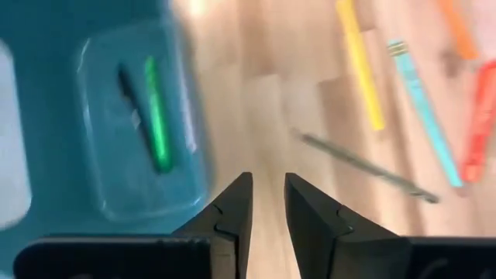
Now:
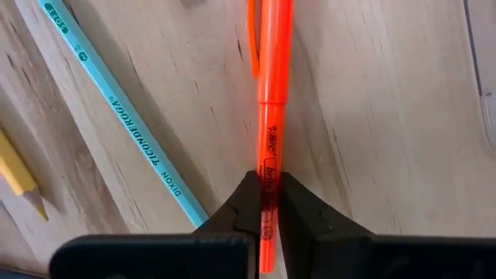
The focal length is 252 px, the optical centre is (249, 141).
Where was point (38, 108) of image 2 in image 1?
[388, 101]
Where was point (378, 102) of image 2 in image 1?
out of view
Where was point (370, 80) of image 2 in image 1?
out of view
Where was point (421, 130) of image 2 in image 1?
out of view
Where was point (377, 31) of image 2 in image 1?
out of view
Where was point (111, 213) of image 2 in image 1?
[403, 144]
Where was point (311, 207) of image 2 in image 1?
on the gripper
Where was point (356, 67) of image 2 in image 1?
out of view
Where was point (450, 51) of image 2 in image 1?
out of view
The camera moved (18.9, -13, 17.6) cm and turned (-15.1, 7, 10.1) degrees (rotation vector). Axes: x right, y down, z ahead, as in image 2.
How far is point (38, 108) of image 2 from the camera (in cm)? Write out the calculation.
Same point in image 1: (388, 101)
Lens distortion: small
Corrected for the turn = (388, 101) rotated by (15.1, -7, -10.1) degrees = (346, 10)
Disparity in x = 346 − 38 = 308 px
Pixels from centre = 346 − 249 = 97 px
Depth = (focal length × move right − pixels from centre × move ahead) / disparity = (252 × 18.9 − 97 × 17.6) / 308 = (4762.8 − 1707.2) / 308 = 3055.6 / 308 = 9.9 cm
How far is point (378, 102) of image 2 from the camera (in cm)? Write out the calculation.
Same point in image 1: out of view, so can't triangulate
Estimated depth ≈ 10.3 cm
